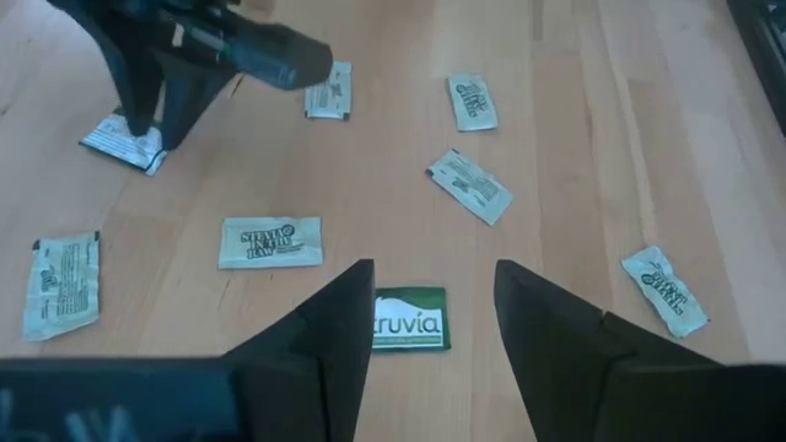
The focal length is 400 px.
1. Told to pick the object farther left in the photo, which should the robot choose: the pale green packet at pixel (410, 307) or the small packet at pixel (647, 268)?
the pale green packet
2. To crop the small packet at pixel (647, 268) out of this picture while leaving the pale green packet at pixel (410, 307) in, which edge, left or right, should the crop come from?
right
